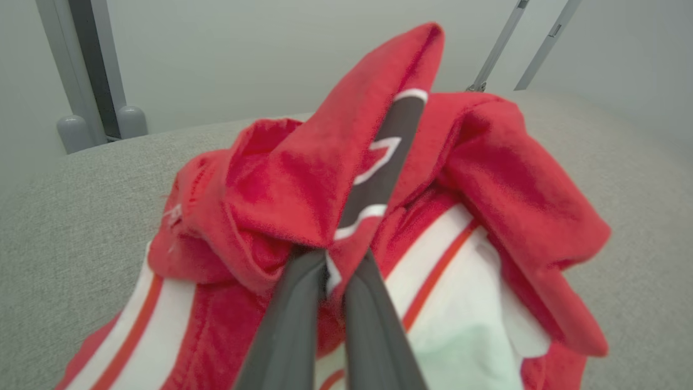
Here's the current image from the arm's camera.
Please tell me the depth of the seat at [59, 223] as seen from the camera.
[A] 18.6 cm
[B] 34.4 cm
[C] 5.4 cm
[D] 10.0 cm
[A] 18.6 cm
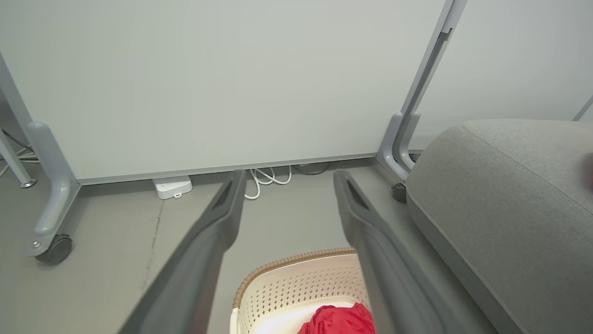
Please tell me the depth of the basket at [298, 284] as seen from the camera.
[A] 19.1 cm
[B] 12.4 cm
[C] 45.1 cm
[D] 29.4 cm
[C] 45.1 cm
